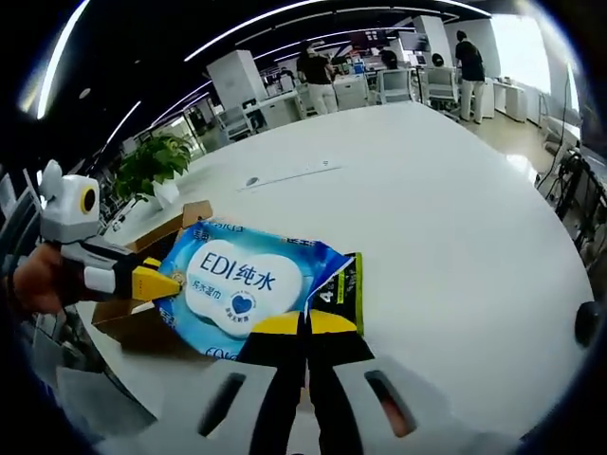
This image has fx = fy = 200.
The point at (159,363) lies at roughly 0.202 m from the camera.
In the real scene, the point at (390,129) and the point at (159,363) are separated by 0.813 m, point to point.
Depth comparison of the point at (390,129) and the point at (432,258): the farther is the point at (390,129).
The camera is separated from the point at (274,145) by 0.732 m.
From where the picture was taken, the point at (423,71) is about 1.671 m away.
